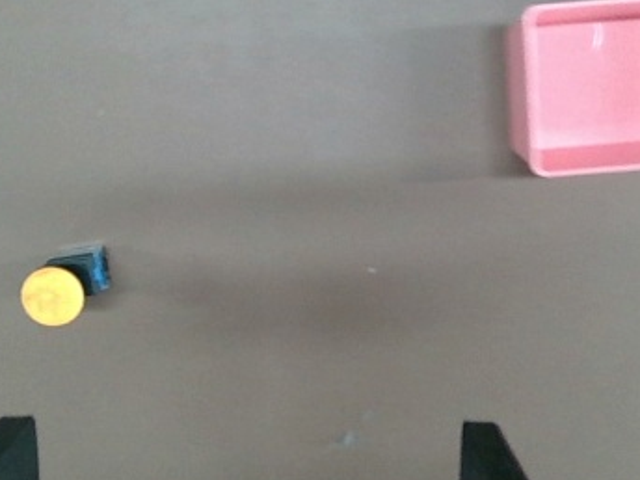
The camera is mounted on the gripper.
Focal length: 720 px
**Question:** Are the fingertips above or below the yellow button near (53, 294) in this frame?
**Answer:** The fingertips appear below the yellow button near (53, 294) in the frame.

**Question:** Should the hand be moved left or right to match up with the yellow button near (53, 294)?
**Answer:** Hmm, left.

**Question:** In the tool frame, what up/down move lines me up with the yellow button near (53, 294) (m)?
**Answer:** Move 0.05 m down.

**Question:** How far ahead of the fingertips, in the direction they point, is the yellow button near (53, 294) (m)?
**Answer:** About 0.30 m.

